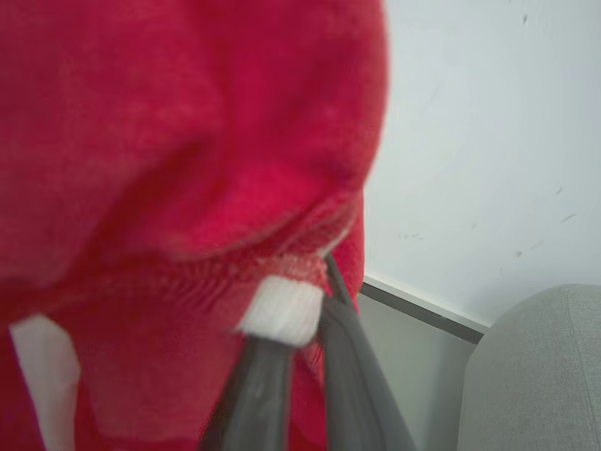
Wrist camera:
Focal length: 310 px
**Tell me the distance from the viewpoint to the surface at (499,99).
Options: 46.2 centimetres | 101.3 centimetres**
46.2 centimetres

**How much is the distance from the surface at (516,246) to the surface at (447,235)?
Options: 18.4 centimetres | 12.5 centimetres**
12.5 centimetres

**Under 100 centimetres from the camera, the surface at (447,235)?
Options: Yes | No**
Yes

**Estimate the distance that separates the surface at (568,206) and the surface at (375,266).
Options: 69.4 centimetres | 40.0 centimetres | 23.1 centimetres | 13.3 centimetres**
40.0 centimetres

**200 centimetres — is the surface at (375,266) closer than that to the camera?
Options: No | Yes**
Yes

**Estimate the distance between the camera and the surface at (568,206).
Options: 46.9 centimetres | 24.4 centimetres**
46.9 centimetres

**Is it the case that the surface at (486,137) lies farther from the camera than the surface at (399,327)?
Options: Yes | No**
No

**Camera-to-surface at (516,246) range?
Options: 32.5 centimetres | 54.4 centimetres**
54.4 centimetres

